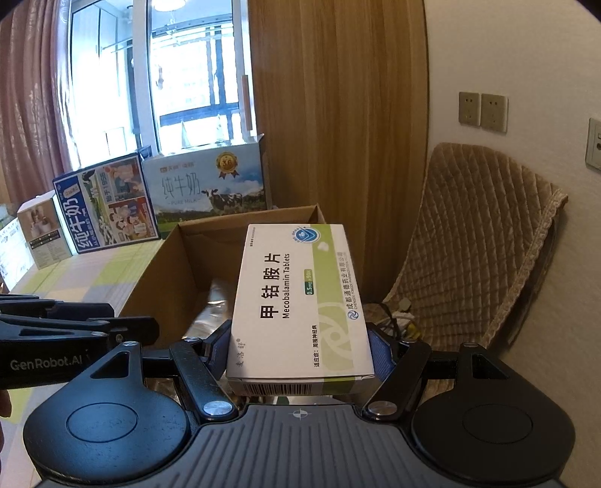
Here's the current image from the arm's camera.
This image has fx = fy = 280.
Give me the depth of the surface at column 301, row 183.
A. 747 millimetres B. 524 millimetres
A. 747 millimetres

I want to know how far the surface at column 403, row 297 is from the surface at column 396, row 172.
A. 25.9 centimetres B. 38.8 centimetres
B. 38.8 centimetres

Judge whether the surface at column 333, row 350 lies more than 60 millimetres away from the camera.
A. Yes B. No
A. Yes

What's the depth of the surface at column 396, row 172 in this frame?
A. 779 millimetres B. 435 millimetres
A. 779 millimetres

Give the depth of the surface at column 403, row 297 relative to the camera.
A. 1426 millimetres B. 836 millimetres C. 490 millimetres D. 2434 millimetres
B. 836 millimetres

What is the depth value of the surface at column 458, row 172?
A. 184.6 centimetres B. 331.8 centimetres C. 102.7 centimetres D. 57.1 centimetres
D. 57.1 centimetres

